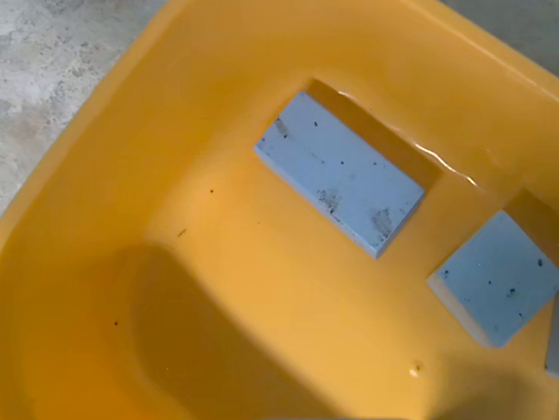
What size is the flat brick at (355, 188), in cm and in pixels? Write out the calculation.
Real size ≈ 5.8 cm
Edges: (274, 121), (401, 226)
Size in pixels = √((401 − 274)² + (226 − 121)²) = 165 px
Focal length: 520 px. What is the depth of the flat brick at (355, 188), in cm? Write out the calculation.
Depth = focal length × real size ÷ size in pixels = 520 × 5.8 ÷ 165 = 18.3 cm
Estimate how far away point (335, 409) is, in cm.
18.6
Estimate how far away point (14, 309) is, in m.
0.160
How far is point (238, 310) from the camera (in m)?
0.194
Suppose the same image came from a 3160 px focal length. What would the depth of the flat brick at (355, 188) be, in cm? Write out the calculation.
Depth = focal length × real size ÷ size in pixels = 3160 × 5.8 ÷ 165 = 111.1 cm
